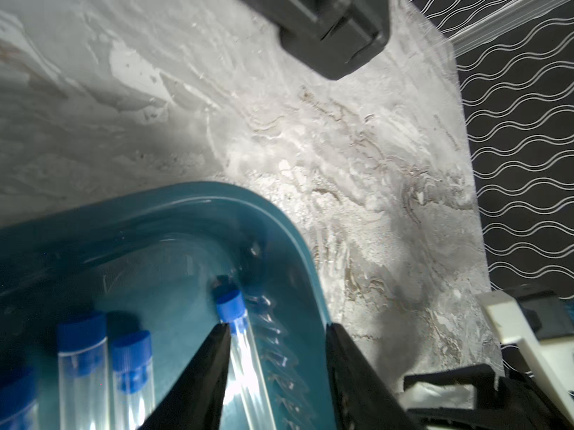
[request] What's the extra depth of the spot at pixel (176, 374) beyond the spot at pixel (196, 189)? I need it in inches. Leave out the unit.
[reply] 1.9
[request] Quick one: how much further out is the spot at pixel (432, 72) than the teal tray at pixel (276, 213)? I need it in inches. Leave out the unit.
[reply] 13.2
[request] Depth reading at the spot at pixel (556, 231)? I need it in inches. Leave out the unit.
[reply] 19.3
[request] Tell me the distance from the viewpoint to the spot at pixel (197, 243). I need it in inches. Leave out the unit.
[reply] 5.2
